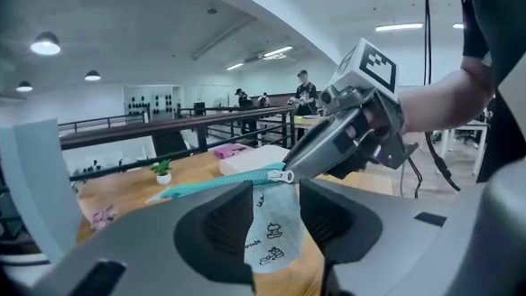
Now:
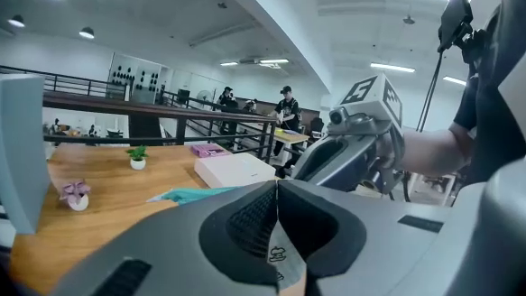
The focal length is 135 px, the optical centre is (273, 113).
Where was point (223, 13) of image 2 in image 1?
[215, 19]
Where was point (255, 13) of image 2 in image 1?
[245, 7]
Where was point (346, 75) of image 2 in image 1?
[354, 47]
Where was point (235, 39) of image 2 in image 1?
[234, 40]
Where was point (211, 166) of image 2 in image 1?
[235, 164]
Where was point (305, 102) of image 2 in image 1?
[321, 83]
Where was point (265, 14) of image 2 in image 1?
[255, 6]
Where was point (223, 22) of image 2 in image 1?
[218, 27]
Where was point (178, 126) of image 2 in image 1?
[198, 136]
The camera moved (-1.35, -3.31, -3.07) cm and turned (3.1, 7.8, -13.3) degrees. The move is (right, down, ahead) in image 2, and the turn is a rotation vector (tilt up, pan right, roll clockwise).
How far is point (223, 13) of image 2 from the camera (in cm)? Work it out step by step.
Same point in image 1: (215, 19)
Lens distortion: too large to triangulate
Estimated depth: about 288.1 cm
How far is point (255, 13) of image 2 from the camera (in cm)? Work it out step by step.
Same point in image 1: (245, 7)
Lens distortion: too large to triangulate
Estimated depth: about 125.8 cm
